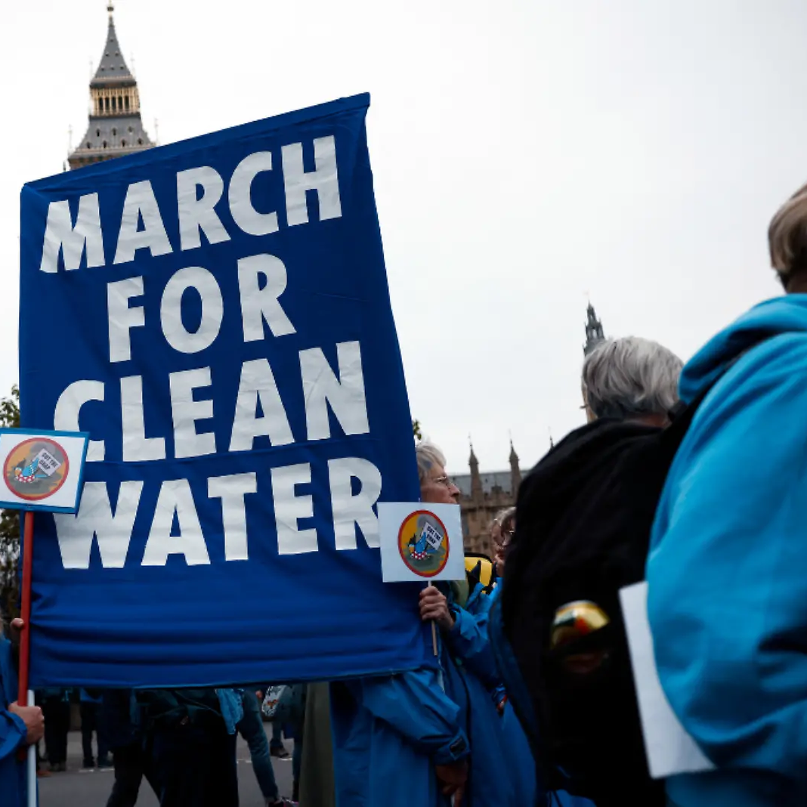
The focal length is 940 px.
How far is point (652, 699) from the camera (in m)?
1.562
